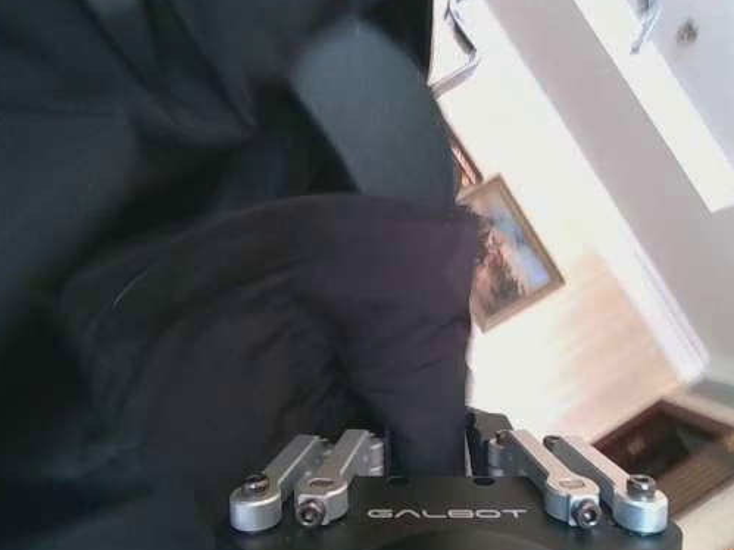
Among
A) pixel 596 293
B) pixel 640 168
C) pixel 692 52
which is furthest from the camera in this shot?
pixel 596 293

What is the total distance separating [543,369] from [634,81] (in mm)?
1807

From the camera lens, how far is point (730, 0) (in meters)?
2.02

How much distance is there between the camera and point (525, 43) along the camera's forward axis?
3.48 metres

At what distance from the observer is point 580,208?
3.65 metres

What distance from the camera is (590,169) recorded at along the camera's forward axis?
11.920ft

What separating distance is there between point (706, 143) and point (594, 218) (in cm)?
107.1

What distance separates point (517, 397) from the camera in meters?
3.62

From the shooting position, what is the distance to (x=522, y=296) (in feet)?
11.92

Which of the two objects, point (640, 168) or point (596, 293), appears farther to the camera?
point (596, 293)

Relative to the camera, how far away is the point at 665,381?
357.4 cm

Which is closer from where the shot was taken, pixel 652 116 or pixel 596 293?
pixel 652 116

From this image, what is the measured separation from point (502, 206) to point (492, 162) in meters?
0.29

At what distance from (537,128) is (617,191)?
25.58 inches

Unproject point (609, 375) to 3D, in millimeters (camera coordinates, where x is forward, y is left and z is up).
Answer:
(3596, -1561, -649)

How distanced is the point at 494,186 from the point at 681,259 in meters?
1.19

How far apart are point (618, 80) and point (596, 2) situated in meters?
0.38

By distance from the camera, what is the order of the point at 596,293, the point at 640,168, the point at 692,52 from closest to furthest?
the point at 692,52 < the point at 640,168 < the point at 596,293

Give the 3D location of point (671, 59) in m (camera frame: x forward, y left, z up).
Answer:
(2.507, -1.357, 0.962)

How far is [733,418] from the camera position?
283.3 centimetres

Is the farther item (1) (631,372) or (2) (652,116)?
(1) (631,372)

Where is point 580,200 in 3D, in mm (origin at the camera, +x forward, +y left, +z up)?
(3650, -1374, 478)

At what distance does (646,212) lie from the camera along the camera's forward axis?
3273 millimetres
